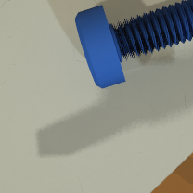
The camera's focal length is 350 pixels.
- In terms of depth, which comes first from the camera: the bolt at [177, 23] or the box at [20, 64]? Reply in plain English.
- Between the bolt at [177, 23] and the box at [20, 64], the one closer to the camera is the bolt.
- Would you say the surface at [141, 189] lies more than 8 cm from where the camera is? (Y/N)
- Y
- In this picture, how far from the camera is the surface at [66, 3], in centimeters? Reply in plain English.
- The surface at [66, 3] lies at roughly 14.9 cm from the camera.
